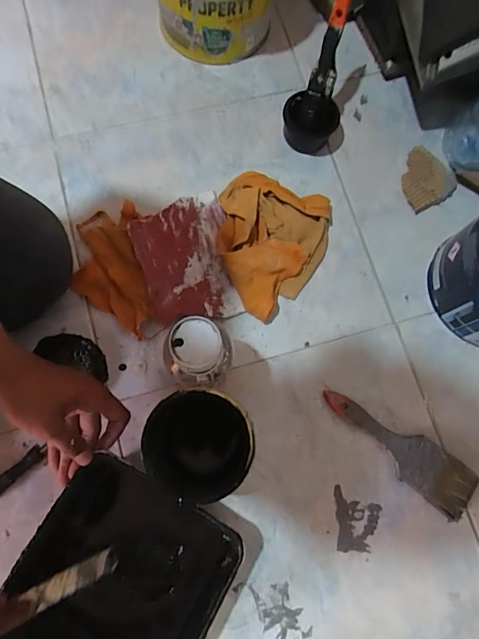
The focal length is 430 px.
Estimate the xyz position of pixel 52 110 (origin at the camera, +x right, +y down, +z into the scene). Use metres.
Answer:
(-0.287, -0.321, 0.654)

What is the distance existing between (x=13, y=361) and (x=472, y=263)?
0.51 m

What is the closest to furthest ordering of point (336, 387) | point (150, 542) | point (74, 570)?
point (74, 570) < point (150, 542) < point (336, 387)

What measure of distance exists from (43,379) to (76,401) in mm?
40

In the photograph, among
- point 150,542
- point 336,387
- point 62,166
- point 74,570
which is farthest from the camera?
point 62,166

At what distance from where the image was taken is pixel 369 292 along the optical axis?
59.8 centimetres

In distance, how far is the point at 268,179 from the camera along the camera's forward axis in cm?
61.2

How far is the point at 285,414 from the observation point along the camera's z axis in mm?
550

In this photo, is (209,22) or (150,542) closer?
(150,542)

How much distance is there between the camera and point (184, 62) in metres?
0.68

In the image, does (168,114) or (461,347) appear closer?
(461,347)

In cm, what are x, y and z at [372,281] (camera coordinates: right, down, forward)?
(18.9, -5.3, 60.2)

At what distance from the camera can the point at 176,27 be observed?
643 mm

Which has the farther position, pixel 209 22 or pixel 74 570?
pixel 209 22

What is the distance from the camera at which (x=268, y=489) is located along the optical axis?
53.1 cm

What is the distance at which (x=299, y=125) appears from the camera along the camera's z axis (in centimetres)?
61.8

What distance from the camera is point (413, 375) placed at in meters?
0.58

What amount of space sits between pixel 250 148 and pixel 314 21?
0.27 metres

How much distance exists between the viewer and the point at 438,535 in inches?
20.46

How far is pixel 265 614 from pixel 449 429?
1.060 feet

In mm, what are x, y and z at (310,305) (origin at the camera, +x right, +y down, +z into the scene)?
(98, -20, 591)

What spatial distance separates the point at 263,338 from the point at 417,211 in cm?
30.0

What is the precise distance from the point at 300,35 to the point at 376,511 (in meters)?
0.74
